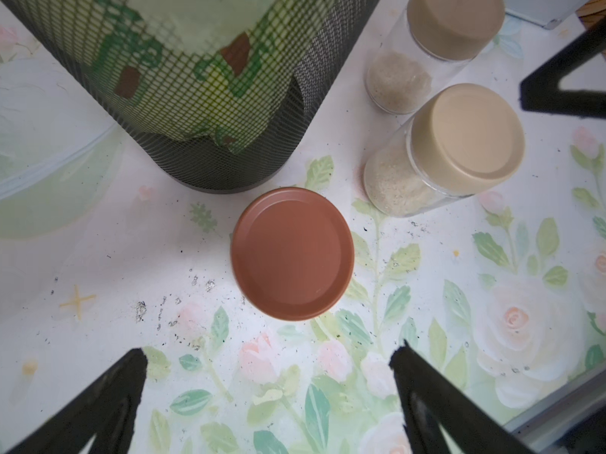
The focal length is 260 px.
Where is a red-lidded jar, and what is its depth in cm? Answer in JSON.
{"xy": [291, 253], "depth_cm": 16.1}
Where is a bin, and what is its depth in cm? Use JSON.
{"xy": [231, 168], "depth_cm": 21.6}
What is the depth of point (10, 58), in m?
0.291
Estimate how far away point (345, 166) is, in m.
0.304
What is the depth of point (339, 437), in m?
0.248
